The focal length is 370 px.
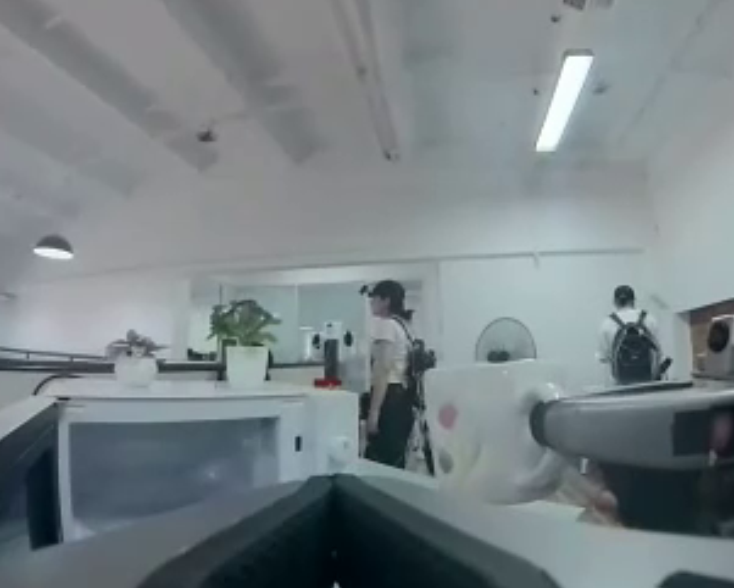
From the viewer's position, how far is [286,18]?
240.1 cm

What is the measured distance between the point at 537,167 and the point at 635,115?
117.7 centimetres

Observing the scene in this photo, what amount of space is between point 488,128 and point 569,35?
1.403 metres

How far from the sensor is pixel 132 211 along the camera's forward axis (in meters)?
4.618

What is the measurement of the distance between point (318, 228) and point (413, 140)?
1.489m

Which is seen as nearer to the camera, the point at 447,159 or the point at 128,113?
the point at 128,113

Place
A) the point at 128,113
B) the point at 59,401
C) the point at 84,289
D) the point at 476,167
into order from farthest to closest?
1. the point at 84,289
2. the point at 476,167
3. the point at 128,113
4. the point at 59,401

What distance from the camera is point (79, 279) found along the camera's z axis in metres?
4.529

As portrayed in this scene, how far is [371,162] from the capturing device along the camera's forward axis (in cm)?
422.0

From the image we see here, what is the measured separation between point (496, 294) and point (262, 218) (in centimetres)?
286.6

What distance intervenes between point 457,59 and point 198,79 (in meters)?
2.399

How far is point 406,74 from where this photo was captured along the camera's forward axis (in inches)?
117.09

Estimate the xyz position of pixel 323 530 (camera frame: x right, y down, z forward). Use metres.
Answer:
(-0.012, 0.070, 0.097)

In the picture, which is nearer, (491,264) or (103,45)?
(103,45)

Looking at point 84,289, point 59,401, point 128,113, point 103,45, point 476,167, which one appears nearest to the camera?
point 59,401

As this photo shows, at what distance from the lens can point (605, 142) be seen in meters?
3.592

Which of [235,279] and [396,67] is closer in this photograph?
[396,67]

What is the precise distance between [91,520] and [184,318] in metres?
4.375

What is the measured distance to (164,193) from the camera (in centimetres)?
460.0

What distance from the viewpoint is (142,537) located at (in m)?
0.063

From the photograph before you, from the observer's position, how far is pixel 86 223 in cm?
465.7

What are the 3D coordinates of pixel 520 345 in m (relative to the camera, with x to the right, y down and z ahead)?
(1.505, 0.501, 3.496)

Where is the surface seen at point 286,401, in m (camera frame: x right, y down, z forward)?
(-0.116, 0.158, 0.516)
